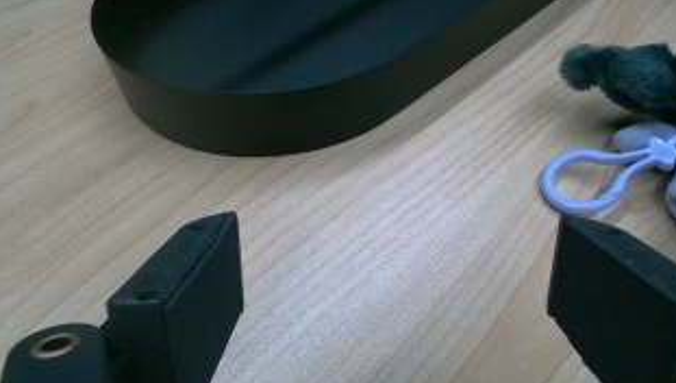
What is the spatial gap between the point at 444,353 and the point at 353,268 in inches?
1.53

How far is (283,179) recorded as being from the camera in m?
0.180

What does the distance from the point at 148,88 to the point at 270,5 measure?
106 millimetres

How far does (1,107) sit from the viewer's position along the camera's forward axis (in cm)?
21.3

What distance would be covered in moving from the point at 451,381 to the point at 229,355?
63mm

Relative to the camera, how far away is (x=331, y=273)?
152 mm

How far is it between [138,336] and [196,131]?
0.126m

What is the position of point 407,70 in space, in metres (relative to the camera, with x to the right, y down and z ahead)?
(0.028, -0.048, 0.189)

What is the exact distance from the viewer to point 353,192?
0.570 feet

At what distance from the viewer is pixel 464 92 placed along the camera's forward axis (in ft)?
0.685

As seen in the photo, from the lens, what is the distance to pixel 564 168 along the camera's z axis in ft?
0.580

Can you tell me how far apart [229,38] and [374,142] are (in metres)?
0.102

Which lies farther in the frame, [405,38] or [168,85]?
[405,38]

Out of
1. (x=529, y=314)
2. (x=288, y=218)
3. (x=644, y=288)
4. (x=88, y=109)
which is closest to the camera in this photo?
(x=644, y=288)

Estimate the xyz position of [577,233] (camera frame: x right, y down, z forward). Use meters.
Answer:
(0.045, 0.008, 0.087)

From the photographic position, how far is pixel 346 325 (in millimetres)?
140

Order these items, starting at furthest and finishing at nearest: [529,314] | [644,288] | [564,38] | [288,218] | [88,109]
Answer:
[564,38]
[88,109]
[288,218]
[529,314]
[644,288]

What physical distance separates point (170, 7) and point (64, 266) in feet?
0.516

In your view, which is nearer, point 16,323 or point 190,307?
point 190,307

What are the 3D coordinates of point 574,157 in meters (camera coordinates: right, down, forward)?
(0.088, -0.012, 0.173)

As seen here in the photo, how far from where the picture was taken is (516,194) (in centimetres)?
17.0

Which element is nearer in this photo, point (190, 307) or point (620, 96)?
point (190, 307)

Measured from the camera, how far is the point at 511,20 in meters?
0.232
